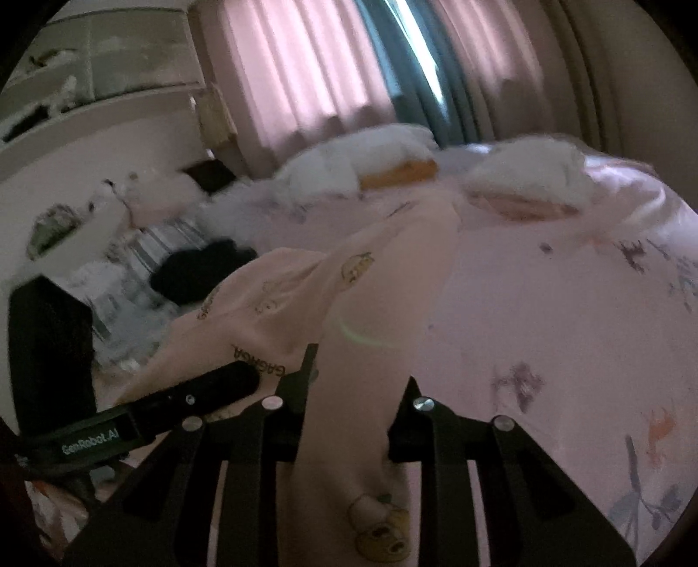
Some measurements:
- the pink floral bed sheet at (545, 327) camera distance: 232 millimeters.
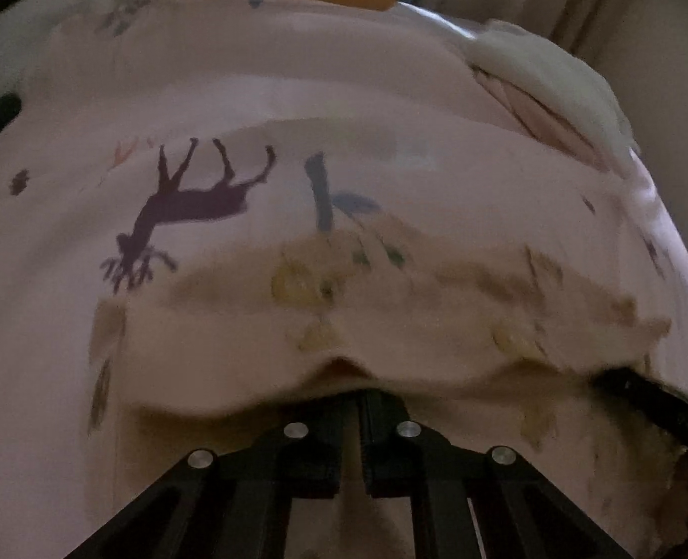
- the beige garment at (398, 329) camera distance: 132 millimeters.
